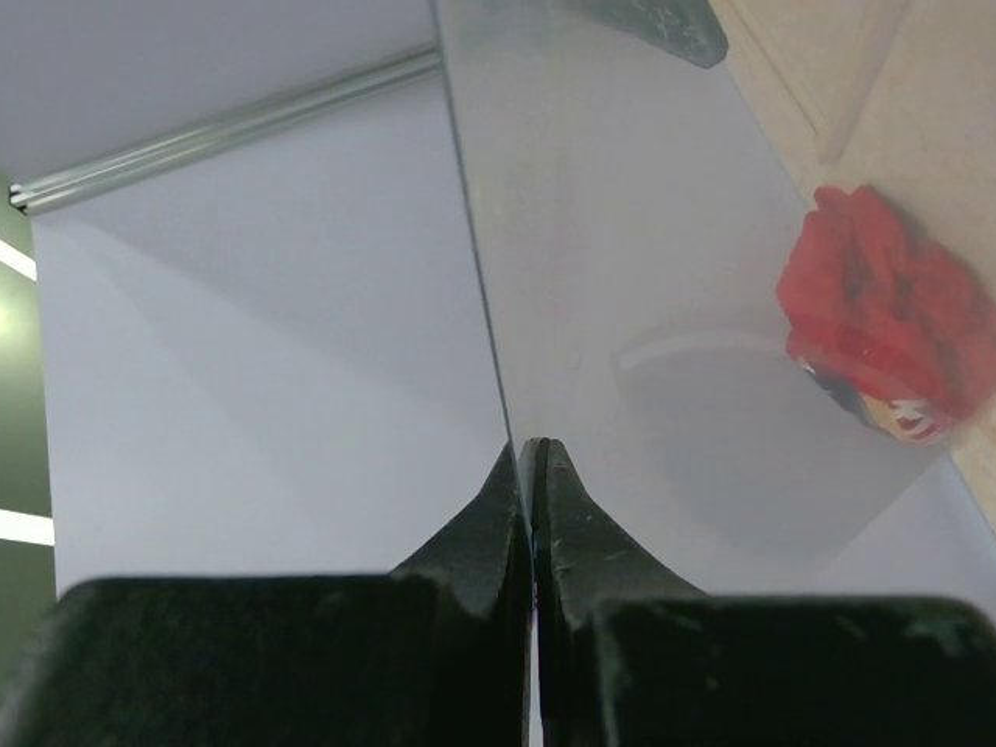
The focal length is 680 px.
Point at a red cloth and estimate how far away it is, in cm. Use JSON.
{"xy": [898, 322], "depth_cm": 59.1}
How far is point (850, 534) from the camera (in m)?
0.681
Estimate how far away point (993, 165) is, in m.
0.474
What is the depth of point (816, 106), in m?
0.672
